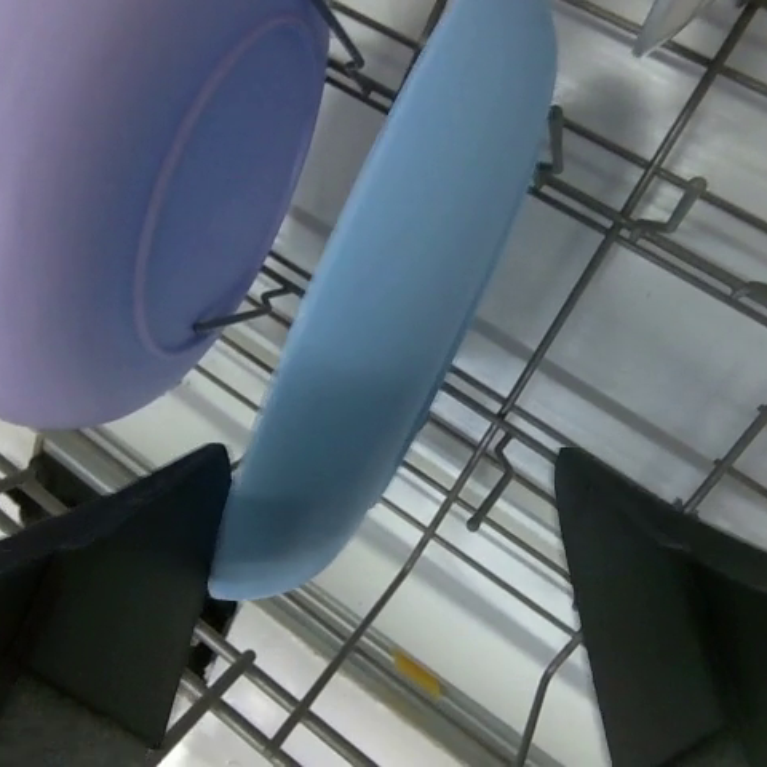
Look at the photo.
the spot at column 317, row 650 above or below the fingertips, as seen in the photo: below
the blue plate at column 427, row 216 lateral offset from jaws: right 0.8 cm
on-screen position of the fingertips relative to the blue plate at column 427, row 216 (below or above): below
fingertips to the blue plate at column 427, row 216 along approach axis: 1.6 cm
